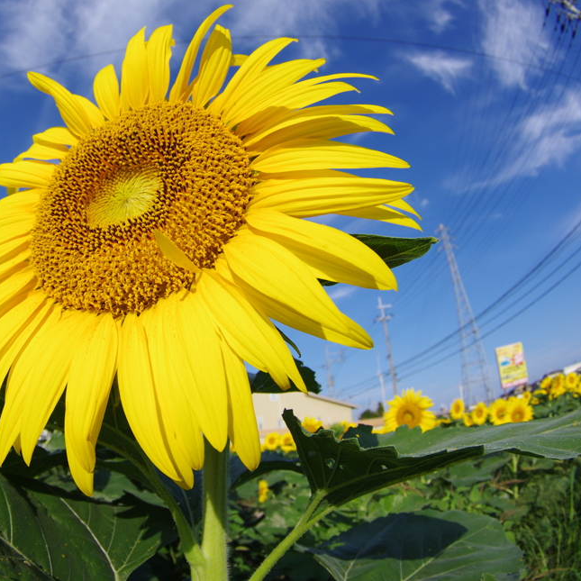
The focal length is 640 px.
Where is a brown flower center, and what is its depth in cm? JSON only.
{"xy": [137, 204], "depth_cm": 35.7}
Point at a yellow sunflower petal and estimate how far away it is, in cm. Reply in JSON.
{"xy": [89, 398], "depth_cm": 28.7}
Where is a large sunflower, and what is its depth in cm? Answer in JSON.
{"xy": [170, 249], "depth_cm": 30.3}
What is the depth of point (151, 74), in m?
0.39
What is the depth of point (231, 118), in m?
0.35
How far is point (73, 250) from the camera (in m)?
0.36
